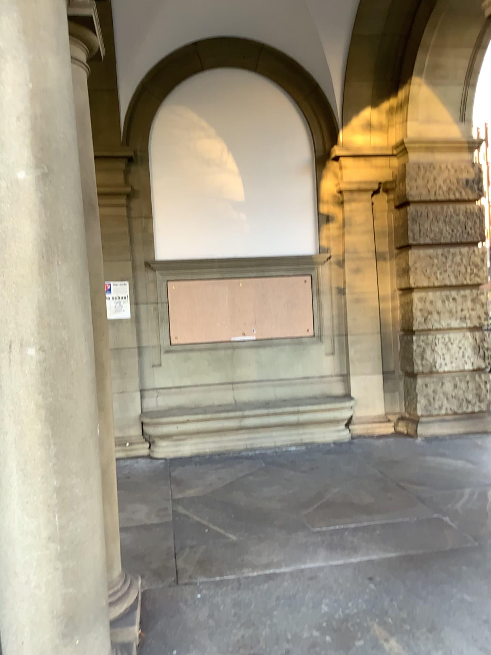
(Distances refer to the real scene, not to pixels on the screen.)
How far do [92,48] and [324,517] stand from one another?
3.39 m

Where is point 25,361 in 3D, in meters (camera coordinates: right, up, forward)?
(-0.80, -0.15, 1.98)

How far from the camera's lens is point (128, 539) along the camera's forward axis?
12.3 feet

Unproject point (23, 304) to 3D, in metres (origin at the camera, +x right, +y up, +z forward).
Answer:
(-0.81, 0.06, 1.98)

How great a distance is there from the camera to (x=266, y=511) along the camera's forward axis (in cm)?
414

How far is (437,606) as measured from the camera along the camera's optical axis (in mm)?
2791

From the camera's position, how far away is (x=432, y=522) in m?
3.81

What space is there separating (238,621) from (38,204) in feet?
7.32

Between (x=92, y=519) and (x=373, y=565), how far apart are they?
75.4 inches

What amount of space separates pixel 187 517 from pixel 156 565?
2.47 feet

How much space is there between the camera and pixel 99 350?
2689 millimetres

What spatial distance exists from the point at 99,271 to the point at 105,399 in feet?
2.16

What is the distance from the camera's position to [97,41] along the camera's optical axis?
2848mm

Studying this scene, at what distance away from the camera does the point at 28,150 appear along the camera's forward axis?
78.0 inches

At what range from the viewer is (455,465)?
496 centimetres

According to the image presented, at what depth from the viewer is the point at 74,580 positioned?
6.70 ft

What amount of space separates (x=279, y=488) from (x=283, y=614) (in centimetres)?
181

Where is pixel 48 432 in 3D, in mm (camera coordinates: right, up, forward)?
(-716, -410, 1979)
